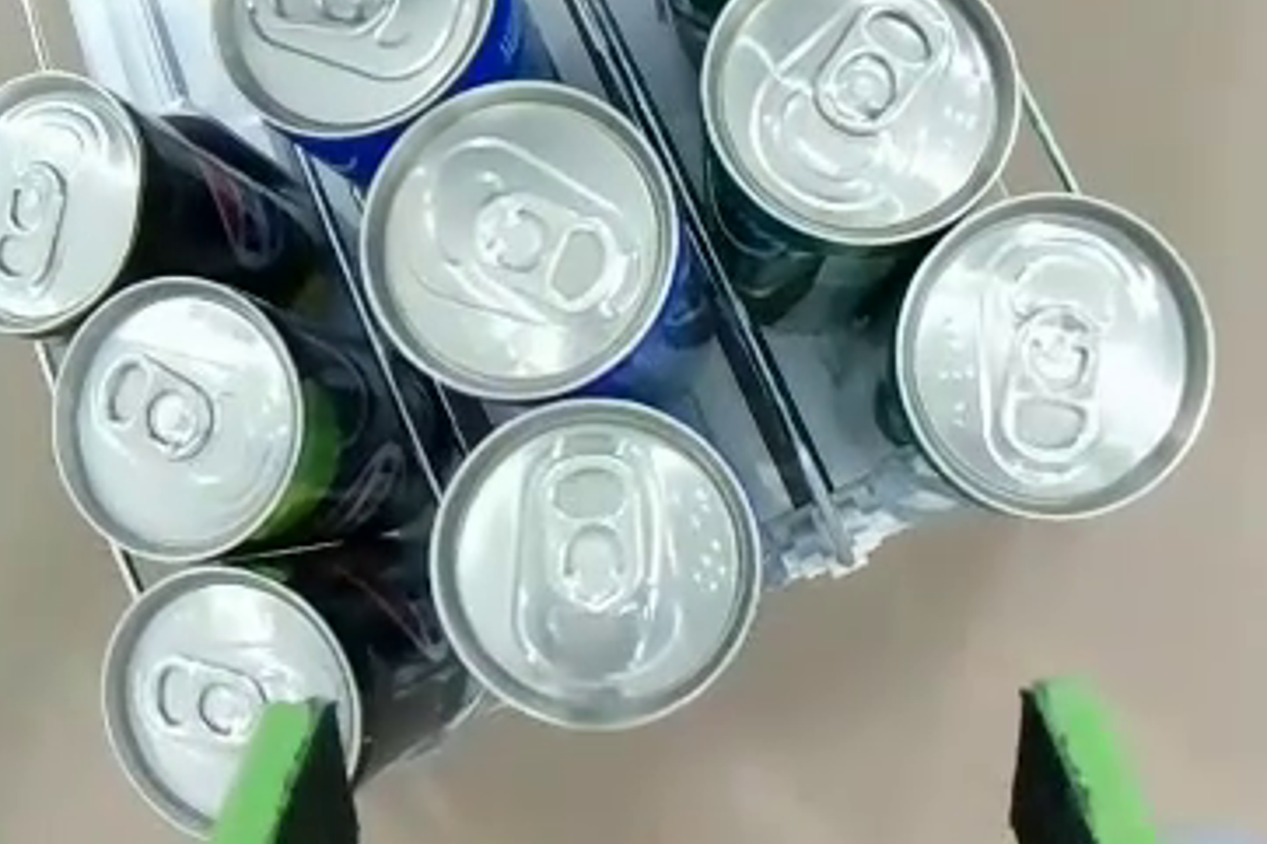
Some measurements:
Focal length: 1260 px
What's the minimum gripper opening that fits around the blue-and-white can seen at (526, 257)?
(A) 140 millimetres (B) 228 millimetres (C) 86 millimetres (D) 52 millimetres
=> D
What depth would a depth sensor at the camera report for the blue-and-white can seen at (526, 257)?
(A) 60 millimetres (B) 110 millimetres (C) 200 millimetres
=> C
